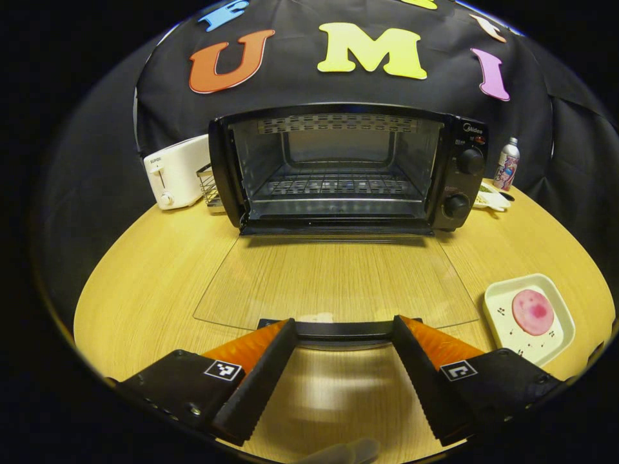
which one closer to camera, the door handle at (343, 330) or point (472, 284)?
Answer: The door handle at (343, 330).
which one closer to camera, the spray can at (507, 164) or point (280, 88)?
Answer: The spray can at (507, 164).
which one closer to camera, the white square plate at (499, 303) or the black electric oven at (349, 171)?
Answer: The white square plate.
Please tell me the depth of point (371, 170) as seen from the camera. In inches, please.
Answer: About 15.0 in.
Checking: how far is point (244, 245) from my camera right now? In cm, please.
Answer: I'd say 27.6 cm.
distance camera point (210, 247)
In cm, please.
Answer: The depth is 28.1 cm.
